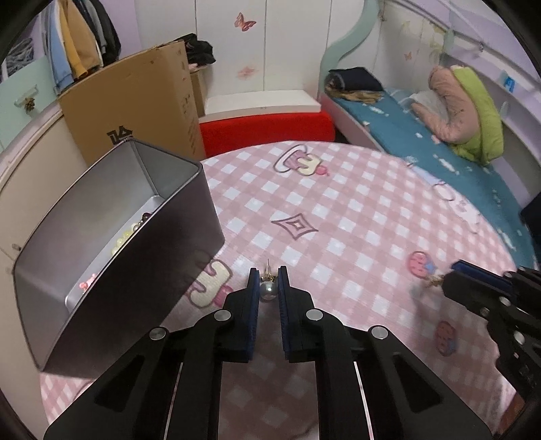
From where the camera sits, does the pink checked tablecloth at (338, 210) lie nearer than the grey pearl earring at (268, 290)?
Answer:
no
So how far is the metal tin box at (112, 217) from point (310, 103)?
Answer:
It's about 118.9 cm.
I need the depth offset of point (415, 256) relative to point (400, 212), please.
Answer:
That's about -2.6 cm.
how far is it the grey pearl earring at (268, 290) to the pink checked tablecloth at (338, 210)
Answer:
Around 9.1 cm, point to point.
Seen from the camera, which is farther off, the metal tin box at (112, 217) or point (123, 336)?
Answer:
Farther: the metal tin box at (112, 217)
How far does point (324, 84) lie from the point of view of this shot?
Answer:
It's roughly 111.1 cm from the lens.
